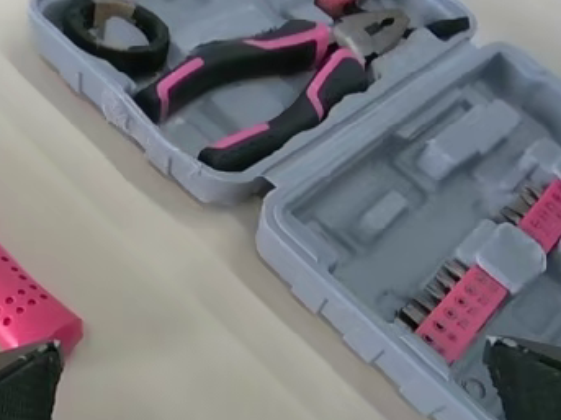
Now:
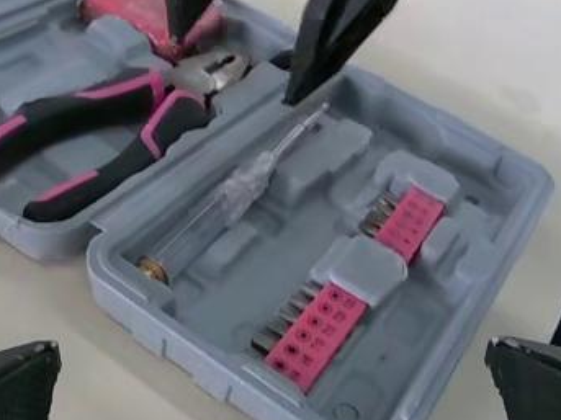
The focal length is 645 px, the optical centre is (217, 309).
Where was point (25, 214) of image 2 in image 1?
[202, 159]
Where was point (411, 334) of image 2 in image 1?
[542, 324]
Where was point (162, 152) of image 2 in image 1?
[326, 112]
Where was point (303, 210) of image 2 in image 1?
[447, 186]
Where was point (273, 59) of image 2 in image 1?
[431, 25]
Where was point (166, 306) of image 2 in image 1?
[330, 267]
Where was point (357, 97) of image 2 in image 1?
[509, 77]
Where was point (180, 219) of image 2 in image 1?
[340, 182]
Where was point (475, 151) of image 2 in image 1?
out of view
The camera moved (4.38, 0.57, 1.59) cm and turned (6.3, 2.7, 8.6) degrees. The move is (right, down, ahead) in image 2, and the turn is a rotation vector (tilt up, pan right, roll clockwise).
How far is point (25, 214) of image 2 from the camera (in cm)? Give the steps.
Same point in image 1: (202, 159)
Lens distortion: small
Corrected for the turn = (202, 159) rotated by (-6.3, -2.7, -8.6) degrees = (156, 238)
Parallax in x = 156 - 25 = 131 px
Pixels from centre = 156 - 217 = -61 px
Depth = (focal length * move right - pixels from centre * move ahead) / parallax = (645 * 4.38 - (-61) * 1.59) / 131 = (2825.1 - (-96.99)) / 131 = 2922.09 / 131 = 22.3 cm
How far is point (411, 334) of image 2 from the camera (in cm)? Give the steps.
Same point in image 1: (542, 324)
Lens distortion: too large to triangulate
Depth by eye ≈ 22.8 cm
